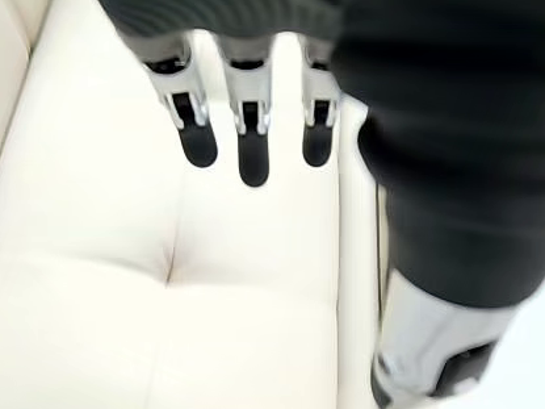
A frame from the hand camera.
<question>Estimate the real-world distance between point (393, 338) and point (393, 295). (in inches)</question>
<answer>0.5</answer>
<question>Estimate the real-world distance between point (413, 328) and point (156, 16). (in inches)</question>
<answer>3.0</answer>
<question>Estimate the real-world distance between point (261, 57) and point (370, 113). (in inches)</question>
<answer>3.4</answer>
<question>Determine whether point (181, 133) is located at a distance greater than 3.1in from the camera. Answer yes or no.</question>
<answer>yes</answer>
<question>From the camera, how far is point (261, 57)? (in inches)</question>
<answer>5.5</answer>
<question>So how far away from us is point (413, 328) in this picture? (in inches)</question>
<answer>3.0</answer>
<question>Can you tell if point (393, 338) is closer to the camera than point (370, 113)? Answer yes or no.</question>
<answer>no</answer>
